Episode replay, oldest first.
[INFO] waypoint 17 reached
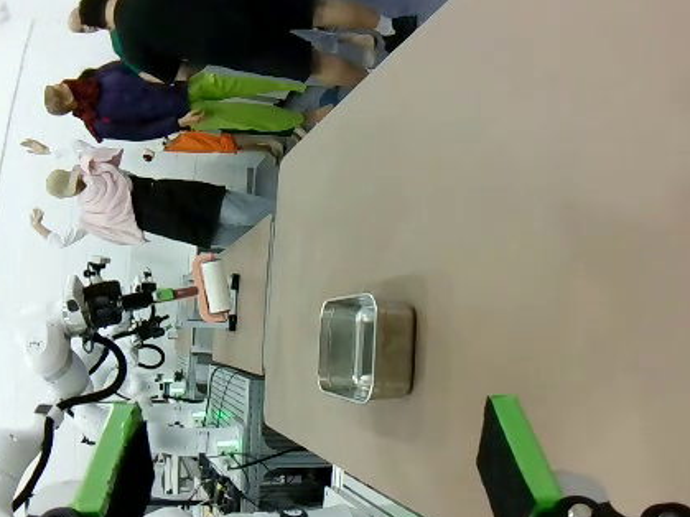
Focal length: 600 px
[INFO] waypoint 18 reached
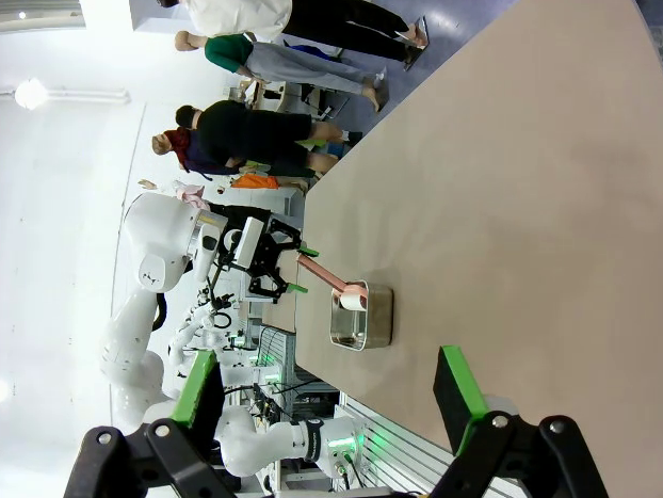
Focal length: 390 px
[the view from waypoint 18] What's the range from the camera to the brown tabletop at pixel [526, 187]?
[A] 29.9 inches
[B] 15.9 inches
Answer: B
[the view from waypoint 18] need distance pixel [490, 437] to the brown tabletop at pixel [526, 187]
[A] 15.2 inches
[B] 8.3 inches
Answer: A
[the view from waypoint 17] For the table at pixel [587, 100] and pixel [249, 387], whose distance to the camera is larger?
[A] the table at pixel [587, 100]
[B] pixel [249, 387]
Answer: B
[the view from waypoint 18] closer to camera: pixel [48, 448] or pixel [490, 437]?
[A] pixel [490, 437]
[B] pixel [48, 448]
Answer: A
